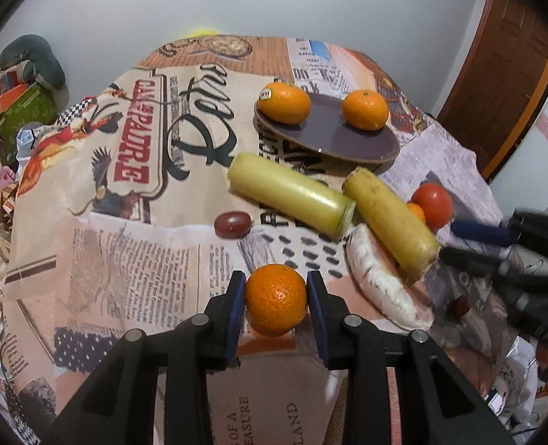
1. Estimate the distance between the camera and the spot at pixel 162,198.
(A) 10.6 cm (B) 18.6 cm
B
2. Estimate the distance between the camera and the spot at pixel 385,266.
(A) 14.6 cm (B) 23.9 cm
A
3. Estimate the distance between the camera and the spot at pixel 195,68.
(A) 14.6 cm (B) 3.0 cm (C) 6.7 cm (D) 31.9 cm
D
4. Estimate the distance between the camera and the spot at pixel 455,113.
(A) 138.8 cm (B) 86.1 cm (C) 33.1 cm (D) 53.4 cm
A
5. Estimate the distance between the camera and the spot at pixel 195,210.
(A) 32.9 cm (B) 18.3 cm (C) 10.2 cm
B
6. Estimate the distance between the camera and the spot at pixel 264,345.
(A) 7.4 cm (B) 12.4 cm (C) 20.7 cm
B
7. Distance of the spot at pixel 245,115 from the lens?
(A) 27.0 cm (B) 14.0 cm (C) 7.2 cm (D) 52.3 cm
A
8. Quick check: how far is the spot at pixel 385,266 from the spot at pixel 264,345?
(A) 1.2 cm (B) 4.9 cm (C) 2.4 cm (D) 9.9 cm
D
